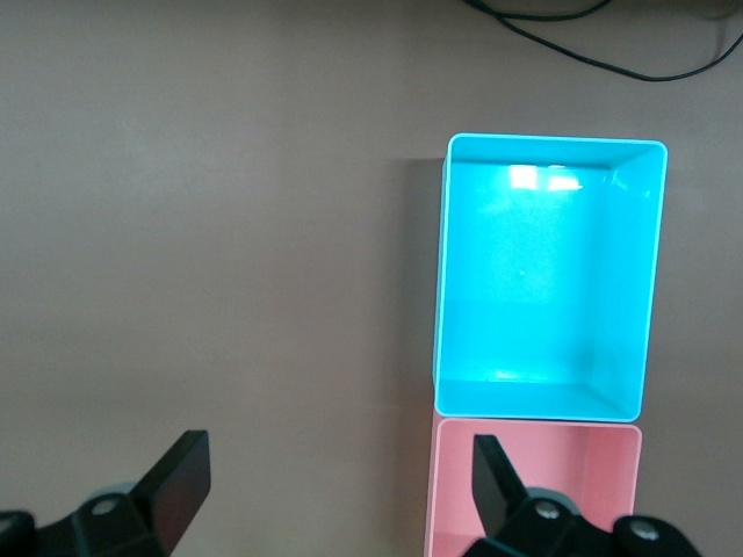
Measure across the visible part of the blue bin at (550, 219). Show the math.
True size ≈ 32.4 cm
Opposite edges: (542, 418), (556, 137)
Apparent size = √((556 − 542)² + (418 − 137)²) = 281 px
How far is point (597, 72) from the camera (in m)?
0.573
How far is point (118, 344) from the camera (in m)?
0.612
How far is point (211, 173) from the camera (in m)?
0.589
